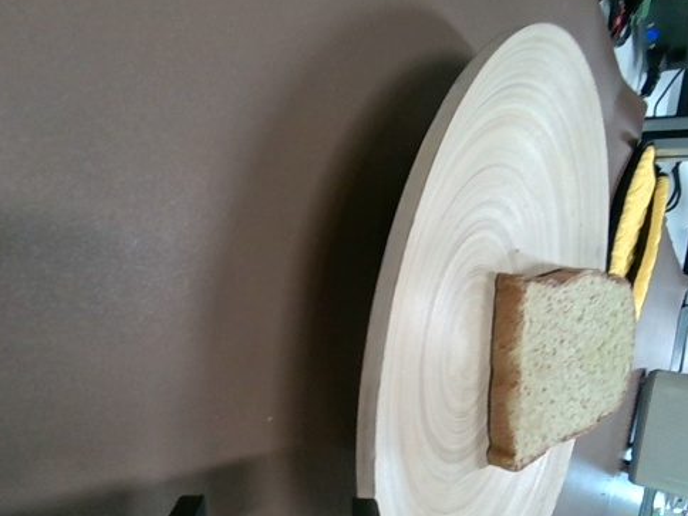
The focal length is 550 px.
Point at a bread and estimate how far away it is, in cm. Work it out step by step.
Location: (565, 323)
Endpoints: (558, 442), (566, 269)
Span in pixels = √((566 − 558)² + (442 − 269)²) = 173 px
True span ≈ 11.1 cm
Depth = focal length × true span ÷ span in pixels = 550 × 11.1 ÷ 173 = 35.3 cm
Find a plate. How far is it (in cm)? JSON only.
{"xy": [503, 195], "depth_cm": 29.4}
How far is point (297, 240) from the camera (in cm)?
19.6
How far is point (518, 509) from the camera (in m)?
0.35
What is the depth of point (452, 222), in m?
0.25
